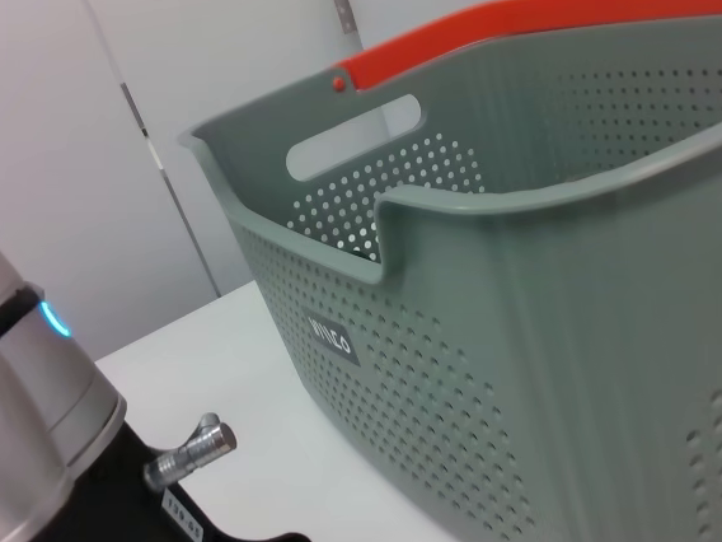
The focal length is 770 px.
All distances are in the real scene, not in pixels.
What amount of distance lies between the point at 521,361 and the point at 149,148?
24.65 inches

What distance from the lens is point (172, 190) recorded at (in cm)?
80.4

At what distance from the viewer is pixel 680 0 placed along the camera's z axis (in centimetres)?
41.8

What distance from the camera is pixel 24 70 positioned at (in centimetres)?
71.9

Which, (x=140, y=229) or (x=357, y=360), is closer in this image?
(x=357, y=360)

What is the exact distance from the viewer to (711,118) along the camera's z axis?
43.3 cm

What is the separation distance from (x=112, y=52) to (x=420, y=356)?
1.861 ft

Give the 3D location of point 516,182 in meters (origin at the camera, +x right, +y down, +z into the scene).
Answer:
(0.119, -0.067, 0.587)

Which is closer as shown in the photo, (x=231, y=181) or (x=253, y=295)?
(x=231, y=181)

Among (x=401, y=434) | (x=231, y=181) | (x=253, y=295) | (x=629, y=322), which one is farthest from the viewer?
(x=253, y=295)

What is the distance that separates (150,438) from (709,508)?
1.320 feet

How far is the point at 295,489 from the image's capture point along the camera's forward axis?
44.8cm

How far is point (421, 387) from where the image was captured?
0.996 feet

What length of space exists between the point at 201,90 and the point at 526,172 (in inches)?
14.28

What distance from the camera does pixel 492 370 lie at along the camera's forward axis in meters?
0.25

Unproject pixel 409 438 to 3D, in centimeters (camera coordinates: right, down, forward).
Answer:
(2.2, 7.5, 34.3)

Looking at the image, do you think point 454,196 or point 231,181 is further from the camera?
point 231,181

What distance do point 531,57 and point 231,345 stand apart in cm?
33.0

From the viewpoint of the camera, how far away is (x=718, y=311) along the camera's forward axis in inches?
8.81

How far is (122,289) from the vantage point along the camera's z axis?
816mm

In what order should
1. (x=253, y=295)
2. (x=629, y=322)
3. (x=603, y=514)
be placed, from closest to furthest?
(x=629, y=322), (x=603, y=514), (x=253, y=295)

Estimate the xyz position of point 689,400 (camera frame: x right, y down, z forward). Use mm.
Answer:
(100, 39, 233)

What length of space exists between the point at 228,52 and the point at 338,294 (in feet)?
1.69
